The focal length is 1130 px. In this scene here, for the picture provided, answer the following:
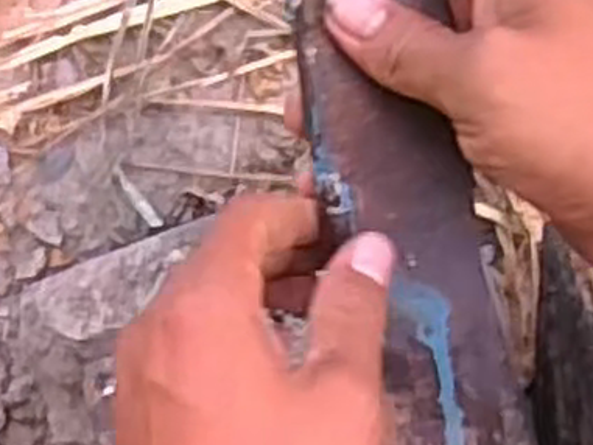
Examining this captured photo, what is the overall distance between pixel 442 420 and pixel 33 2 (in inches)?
12.29

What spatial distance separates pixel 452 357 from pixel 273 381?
10.8 cm

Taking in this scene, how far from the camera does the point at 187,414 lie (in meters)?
0.30

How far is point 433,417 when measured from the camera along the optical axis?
0.40 m

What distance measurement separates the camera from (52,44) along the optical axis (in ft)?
1.86

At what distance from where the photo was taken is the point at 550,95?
299 millimetres

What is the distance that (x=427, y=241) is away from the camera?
14.88 inches

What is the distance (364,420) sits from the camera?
0.31 metres

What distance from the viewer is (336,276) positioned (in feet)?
1.12

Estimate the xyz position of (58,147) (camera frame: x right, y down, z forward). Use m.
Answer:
(-0.123, -0.039, 0.572)

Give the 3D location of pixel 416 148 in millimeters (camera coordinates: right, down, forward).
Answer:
(38, -23, 366)

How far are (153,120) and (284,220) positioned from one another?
0.23 metres

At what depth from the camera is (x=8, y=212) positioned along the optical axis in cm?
56.5

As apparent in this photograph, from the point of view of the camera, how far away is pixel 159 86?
57.2 cm

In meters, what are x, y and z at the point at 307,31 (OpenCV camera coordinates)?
(0.003, -0.058, 0.347)
